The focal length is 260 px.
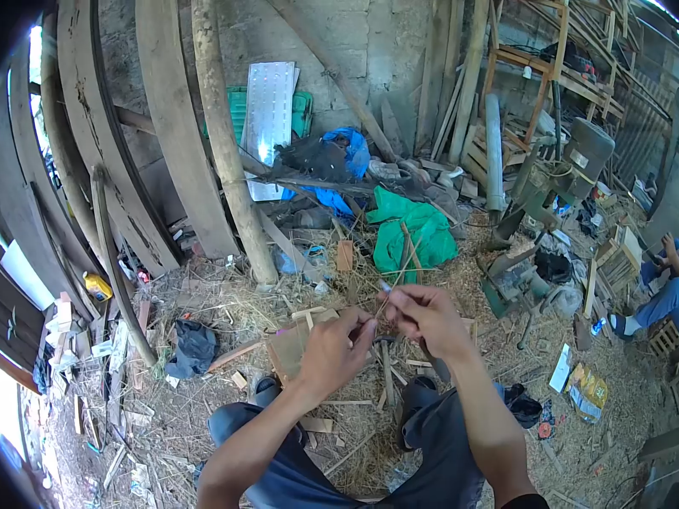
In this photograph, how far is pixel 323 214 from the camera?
1.105m

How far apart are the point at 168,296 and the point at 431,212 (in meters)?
1.181

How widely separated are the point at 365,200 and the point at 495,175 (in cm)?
65.5

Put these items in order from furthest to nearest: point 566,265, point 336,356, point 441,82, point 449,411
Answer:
point 441,82, point 566,265, point 449,411, point 336,356

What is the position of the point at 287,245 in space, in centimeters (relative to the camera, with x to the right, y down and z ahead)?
(-19.1, -3.3, 95.0)

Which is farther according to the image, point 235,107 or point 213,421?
point 235,107

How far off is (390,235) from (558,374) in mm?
909

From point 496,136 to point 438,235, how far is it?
0.706 metres

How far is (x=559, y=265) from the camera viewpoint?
813mm

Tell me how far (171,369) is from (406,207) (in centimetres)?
109.9

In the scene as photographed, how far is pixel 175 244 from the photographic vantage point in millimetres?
1081

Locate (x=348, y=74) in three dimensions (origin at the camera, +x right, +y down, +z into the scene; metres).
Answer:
(0.031, -0.957, 1.148)

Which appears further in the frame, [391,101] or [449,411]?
[391,101]

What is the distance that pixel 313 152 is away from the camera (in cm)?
99.0

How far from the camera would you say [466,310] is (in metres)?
0.869

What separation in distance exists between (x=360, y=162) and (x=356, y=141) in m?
0.163

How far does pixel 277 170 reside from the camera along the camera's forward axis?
2.945ft

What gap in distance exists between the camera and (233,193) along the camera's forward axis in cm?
77.3

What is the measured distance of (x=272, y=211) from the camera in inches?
46.60

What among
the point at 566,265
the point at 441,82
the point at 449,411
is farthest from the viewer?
the point at 441,82

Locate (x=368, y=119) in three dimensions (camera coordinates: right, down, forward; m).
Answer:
(0.135, -0.671, 1.167)

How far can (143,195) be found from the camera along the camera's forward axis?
2.816 feet

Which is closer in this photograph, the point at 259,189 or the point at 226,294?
the point at 226,294
